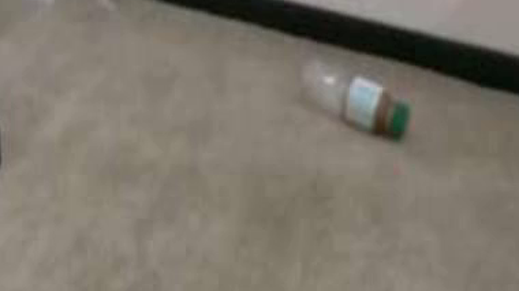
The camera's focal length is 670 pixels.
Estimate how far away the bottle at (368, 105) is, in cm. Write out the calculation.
Real size: about 18.0 cm
Opposite edges: (302, 78), (407, 121)
Size in pixels = sqrt((407 - 302)^2 + (121 - 78)^2) = 113 px
Depth = focal length * real size / size in pixels = 670 * 18.0 / 113 = 106.7 cm
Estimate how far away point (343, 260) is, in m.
0.76
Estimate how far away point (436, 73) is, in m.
1.18
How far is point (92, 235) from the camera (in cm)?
75.4
